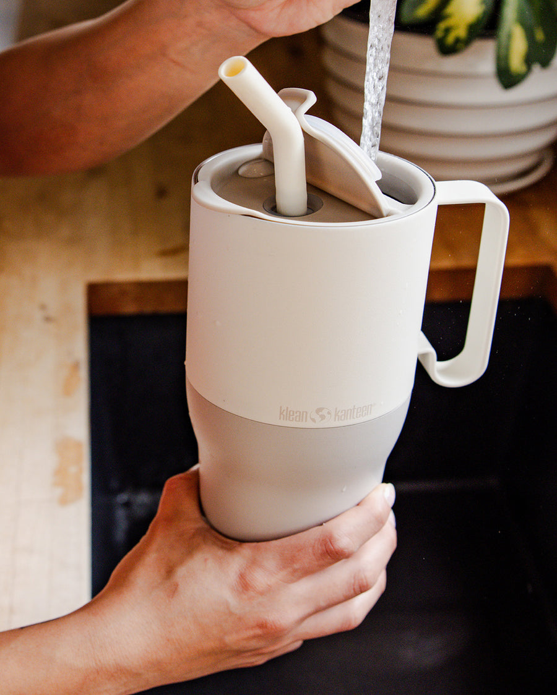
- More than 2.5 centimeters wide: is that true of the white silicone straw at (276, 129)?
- no
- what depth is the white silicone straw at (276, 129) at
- 42.5 centimeters
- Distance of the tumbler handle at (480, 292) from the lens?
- 49.4 centimeters
